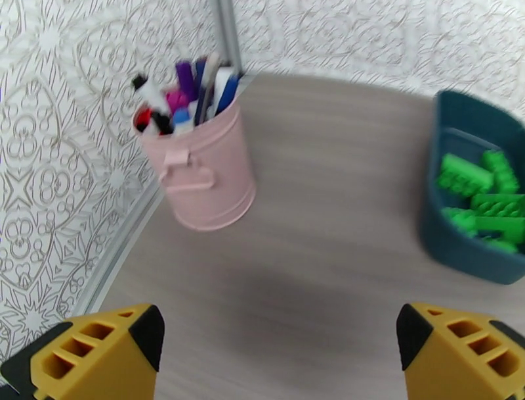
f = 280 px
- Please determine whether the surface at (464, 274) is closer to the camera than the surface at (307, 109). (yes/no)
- yes
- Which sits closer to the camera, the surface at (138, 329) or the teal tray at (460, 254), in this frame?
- the surface at (138, 329)
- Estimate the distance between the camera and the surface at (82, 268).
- 27.5 cm
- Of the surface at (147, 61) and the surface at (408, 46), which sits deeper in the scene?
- the surface at (408, 46)
